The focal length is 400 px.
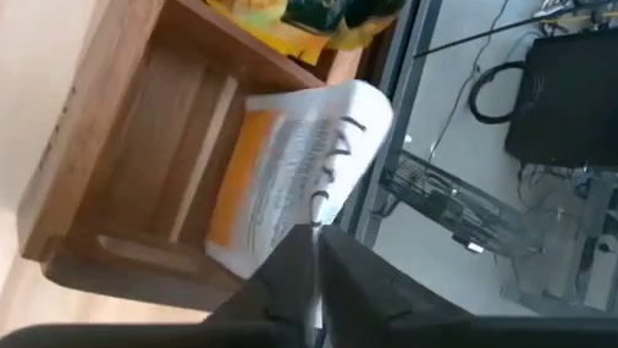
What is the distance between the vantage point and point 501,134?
1.961 meters

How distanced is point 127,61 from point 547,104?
6.939ft

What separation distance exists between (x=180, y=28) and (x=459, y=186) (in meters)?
1.190

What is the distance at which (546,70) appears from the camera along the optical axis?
1896mm

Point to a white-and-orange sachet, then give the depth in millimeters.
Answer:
[291,172], 124 millimeters

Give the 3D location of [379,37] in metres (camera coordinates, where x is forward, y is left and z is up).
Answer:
(0.213, -0.037, 0.072)

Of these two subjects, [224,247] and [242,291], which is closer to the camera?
[242,291]

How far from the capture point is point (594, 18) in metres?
2.198

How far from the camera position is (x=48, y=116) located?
13.3 cm

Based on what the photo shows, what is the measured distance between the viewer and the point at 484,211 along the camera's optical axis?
45.28 inches

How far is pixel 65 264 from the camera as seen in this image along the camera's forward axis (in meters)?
0.091

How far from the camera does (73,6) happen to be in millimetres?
133

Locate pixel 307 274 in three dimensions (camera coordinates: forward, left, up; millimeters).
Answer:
(76, 0, -19)

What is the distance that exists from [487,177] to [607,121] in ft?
1.655

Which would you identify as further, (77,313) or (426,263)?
(426,263)

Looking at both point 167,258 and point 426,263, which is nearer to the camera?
point 167,258

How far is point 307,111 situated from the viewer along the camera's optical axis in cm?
12.8
